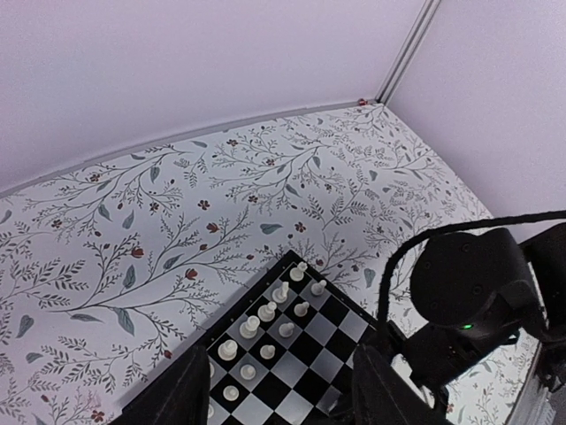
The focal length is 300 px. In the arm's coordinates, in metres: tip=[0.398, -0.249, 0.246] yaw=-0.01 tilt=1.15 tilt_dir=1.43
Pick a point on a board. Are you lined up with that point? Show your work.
Board: pixel (295, 387)
Where the gripper would land if it went straight down: (219, 395)
Error right in the picture ≈ 0.080 m
Error up in the picture ≈ 0.014 m
Picture right, in the arm's axes = (cos(yaw), sin(yaw)) = (cos(-0.01), sin(-0.01)) = (1.000, -0.010)
Picture up, in the arm's axes = (-sin(yaw), cos(yaw)) = (0.010, 1.000)
Move = error right × picture right + error up × picture up = 0.080 × (1.000, -0.010) + 0.014 × (0.010, 1.000) = (0.080, 0.013) m
New position = tip + move = (0.398, -0.249) + (0.080, 0.013) = (0.478, -0.236) m
Length of the move = √(0.080² + 0.013²) = 0.081 m
Lined up (within 0.02 m)? 0.081 ≥ 0.02, so no
